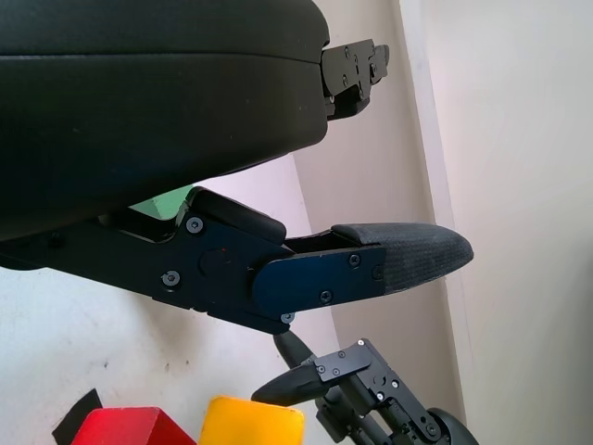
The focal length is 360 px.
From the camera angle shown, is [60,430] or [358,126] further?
[358,126]

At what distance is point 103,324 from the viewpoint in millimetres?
218

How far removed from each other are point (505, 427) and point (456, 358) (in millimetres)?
218

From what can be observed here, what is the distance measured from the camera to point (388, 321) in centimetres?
63.3

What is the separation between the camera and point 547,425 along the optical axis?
66.5 cm

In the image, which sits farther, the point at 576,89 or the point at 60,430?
the point at 576,89

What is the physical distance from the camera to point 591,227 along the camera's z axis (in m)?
0.563

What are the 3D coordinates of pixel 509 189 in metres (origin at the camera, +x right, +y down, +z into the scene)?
(0.341, -0.048, 0.576)

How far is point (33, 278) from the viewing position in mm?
183

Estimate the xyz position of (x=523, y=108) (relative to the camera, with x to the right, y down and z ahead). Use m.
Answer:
(0.345, -0.168, 0.543)

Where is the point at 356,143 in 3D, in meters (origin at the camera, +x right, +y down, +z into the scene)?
(0.098, -0.123, 0.585)

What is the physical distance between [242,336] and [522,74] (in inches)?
21.21

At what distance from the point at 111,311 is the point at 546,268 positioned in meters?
0.646

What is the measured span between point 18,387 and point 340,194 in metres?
0.507

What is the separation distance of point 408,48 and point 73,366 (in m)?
0.539

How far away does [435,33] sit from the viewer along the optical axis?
0.542m

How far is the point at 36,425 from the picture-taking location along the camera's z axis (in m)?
0.169

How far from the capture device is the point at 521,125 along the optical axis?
21.65 inches

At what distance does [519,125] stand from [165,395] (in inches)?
23.18

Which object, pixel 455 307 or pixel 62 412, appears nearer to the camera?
pixel 62 412

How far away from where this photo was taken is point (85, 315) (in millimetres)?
208
